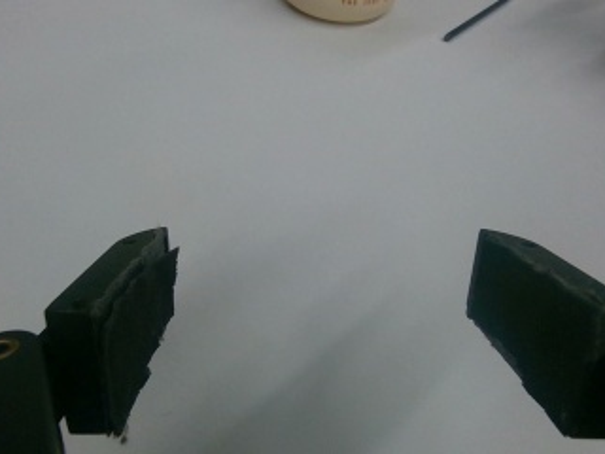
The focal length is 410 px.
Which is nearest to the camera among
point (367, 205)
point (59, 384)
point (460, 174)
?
point (59, 384)

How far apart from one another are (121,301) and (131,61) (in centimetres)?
25.3

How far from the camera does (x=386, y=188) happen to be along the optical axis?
235 mm

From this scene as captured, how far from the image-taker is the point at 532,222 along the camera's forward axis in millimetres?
234

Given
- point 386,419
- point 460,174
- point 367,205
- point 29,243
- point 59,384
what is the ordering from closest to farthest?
point 59,384
point 386,419
point 29,243
point 367,205
point 460,174

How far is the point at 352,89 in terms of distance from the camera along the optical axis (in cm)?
28.5

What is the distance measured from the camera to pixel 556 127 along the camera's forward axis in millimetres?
288

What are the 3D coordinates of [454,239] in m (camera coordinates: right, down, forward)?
(0.080, 0.006, 0.220)

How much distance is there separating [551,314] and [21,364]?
3.51 inches

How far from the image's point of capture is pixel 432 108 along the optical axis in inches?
11.15

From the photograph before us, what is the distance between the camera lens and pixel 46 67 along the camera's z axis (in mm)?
260

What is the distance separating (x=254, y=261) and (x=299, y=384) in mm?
60

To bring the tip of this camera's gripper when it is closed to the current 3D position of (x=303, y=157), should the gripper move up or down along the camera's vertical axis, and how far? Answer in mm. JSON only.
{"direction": "up", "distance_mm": 48}

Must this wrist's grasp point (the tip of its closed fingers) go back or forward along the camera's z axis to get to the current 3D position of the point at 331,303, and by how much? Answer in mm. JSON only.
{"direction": "forward", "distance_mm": 75}

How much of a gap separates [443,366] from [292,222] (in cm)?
9.7

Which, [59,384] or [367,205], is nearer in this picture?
[59,384]

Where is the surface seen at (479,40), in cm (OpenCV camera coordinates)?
(14.7, -15.5, 34.7)

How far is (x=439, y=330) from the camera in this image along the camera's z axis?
0.617 ft

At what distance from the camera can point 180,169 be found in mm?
223

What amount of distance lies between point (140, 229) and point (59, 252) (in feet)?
0.122

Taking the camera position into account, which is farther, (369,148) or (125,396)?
(369,148)

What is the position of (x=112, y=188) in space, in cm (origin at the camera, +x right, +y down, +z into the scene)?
(-9.9, -2.0, 21.0)

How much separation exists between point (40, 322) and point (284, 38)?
253 mm

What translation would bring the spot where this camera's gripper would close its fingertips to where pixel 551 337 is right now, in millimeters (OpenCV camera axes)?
(41, 13, -37)

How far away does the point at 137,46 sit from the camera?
0.932 feet

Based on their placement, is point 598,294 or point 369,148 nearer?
point 598,294

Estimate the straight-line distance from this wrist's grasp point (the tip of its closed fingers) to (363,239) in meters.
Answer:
0.102
